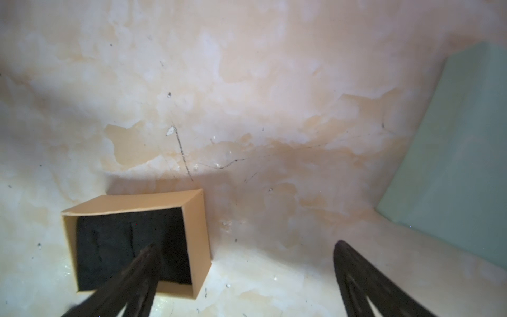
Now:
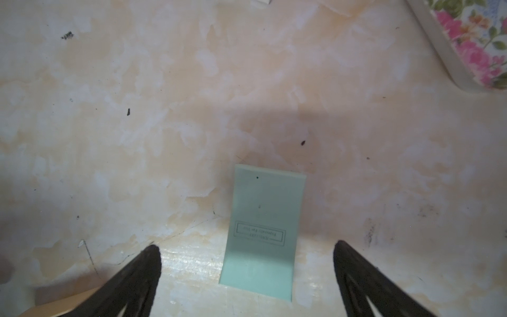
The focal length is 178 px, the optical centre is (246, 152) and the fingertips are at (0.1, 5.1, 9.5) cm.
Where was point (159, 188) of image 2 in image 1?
[300, 73]
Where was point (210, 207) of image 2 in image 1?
[378, 117]
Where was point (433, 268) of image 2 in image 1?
out of view
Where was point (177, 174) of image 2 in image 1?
[334, 57]
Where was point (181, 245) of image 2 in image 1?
[317, 162]
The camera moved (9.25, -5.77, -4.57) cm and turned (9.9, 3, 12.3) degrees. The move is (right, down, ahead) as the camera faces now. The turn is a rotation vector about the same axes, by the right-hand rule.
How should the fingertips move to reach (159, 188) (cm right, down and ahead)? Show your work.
Match in image 1: (300, 73)
Lens distortion: small
Without the rotation = (300, 73) rotated by (-9.9, -3, -12.3) degrees = (274, 100)
Parallax in x = 274 − 159 = 115 px
Pixels from centre = 274 − 246 = 28 px
Depth = (focal length × move right − pixels from centre × move ahead) ÷ parallax = (178 × 9.25 − 28 × (-4.57)) ÷ 115 = (1646.5 − (-127.96)) ÷ 115 = 1774.46 ÷ 115 = 15.4 cm
Right of the camera = (x − centre x) × depth ÷ focal length = (159 − 246) × 15.4 ÷ 178 = -7.5 cm
Down from the camera = (y − centre y) × depth ÷ focal length = (188 − 152) × 15.4 ÷ 178 = 3.1 cm
Offset = (right, down, depth) − fingertips = (-7.5, 3.1, 15.4) − (0.1, 5.1, 9.5) = (-7.6, -2.0, 5.9) cm
Between the fingers? no
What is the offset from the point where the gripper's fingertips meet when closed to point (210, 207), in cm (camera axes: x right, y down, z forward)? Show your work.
Match in image 1: (378, 117)
Lens distortion: small
Without the rotation = (378, 117) rotated by (-9.9, -3, -12.3) degrees = (354, 124)
Parallax in x = 354 − 210 = 144 px
Pixels from centre = 354 − 246 = 108 px
Depth = (focal length × move right − pixels from centre × move ahead) ÷ parallax = (178 × 9.25 − 108 × (-4.57)) ÷ 144 = (1646.5 − (-493.56)) ÷ 144 = 2140.06 ÷ 144 = 14.9 cm
Right of the camera ≈ -3.1 cm
Down from the camera ≈ 4.3 cm
Offset = (right, down, depth) − fingertips = (-3.1, 4.3, 14.9) − (0.1, 5.1, 9.5) = (-3.2, -0.8, 5.4) cm
Between the fingers? no
